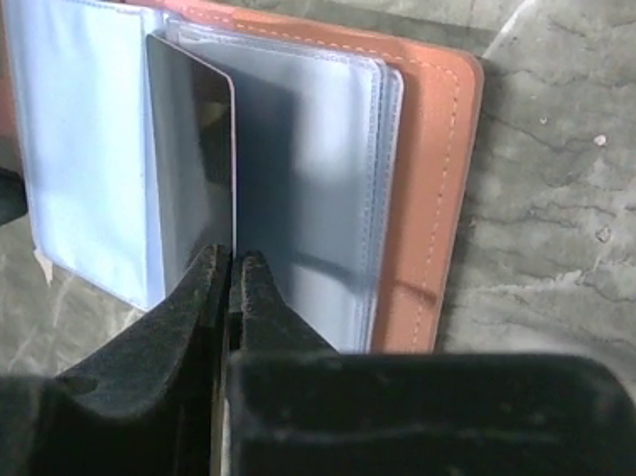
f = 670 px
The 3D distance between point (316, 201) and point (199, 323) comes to 0.059 m.
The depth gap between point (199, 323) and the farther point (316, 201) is 0.053 m.
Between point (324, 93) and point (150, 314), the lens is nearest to point (150, 314).
